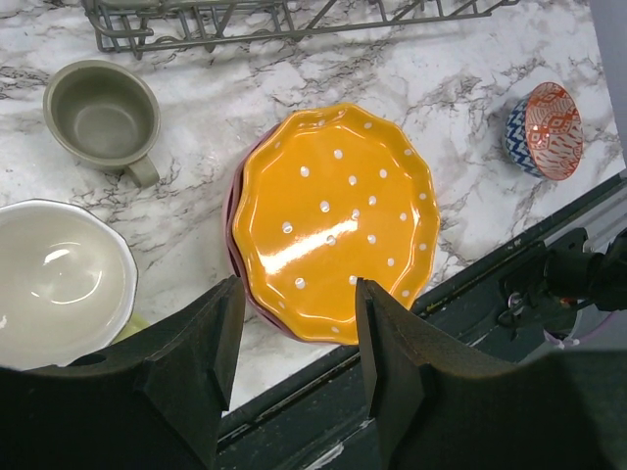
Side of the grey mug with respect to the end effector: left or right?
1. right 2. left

2

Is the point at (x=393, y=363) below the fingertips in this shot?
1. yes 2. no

1

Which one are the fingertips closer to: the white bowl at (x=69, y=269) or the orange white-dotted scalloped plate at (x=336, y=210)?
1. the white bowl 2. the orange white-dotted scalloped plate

2

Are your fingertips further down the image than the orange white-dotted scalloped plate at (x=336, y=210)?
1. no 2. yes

2

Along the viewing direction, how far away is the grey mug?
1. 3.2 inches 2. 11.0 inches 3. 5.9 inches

2

